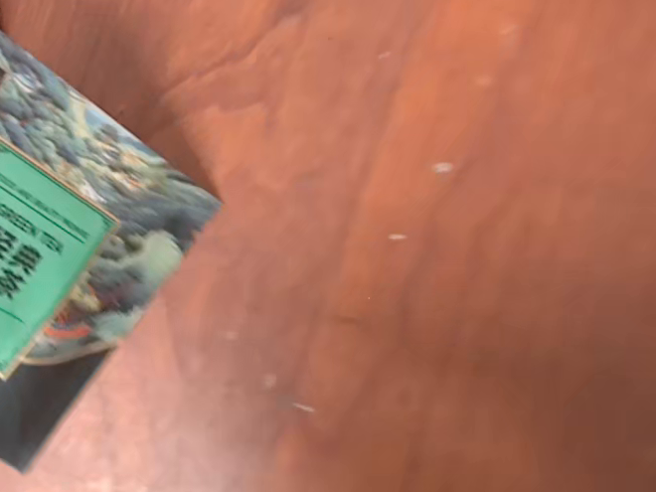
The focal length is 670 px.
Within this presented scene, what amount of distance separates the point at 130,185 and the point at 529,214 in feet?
0.295

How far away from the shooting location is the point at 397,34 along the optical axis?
0.175 m

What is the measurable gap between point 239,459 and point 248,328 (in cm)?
3.0

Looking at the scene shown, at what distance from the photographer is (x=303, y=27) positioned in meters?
0.178

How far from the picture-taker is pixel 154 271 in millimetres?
169

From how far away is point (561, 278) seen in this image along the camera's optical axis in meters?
0.167

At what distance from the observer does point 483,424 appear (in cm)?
16.6

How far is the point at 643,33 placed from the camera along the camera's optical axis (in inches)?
6.73

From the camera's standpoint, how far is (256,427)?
6.64 inches

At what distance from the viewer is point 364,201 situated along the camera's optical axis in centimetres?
17.2

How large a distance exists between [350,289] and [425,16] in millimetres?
65

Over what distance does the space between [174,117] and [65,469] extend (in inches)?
3.69

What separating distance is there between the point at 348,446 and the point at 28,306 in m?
0.082

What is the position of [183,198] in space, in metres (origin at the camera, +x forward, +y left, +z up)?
(0.168, 0.037, 0.011)

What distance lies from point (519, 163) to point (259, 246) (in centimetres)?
6.1

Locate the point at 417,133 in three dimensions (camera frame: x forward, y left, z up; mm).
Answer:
(173, -19, 25)

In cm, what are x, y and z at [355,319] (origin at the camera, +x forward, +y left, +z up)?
(17.0, -0.4, -1.6)

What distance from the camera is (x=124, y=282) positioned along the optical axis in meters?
0.165
